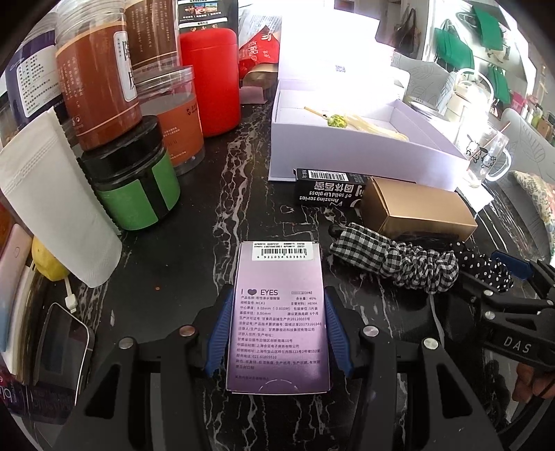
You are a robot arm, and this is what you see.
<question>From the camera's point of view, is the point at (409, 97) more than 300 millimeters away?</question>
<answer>yes</answer>
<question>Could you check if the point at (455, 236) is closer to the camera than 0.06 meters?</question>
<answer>no</answer>
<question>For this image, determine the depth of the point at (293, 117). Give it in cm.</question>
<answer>Its depth is about 29.9 centimeters.</answer>
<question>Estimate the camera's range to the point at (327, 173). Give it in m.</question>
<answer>Approximately 0.165 meters.</answer>
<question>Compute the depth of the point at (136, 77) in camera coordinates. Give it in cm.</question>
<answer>12.1 centimeters from the camera.</answer>
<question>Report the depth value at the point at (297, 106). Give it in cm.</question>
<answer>It's 32.6 centimeters away.</answer>
